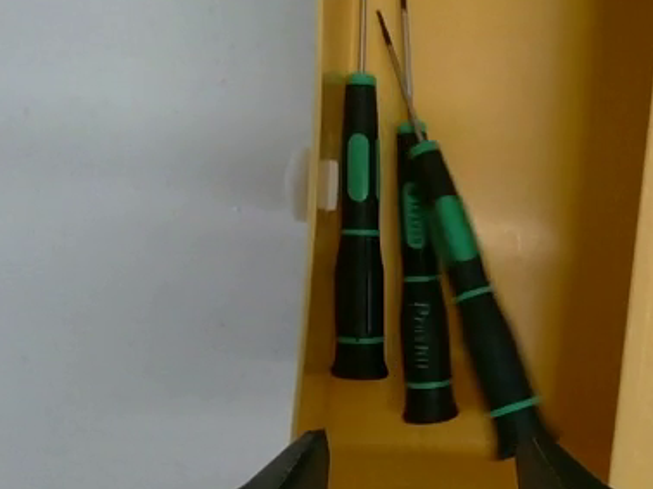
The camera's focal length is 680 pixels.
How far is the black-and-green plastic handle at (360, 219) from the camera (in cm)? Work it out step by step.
True size ~ 9.6 cm
Endpoints: (360, 73), (360, 379)
Apparent size = 379 - 73 = 306 px
Depth = focal length * true size / apparent size = 680 * 9.6 / 306 = 21.3 cm
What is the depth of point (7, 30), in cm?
35.3
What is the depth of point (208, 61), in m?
0.361
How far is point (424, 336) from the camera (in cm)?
22.5
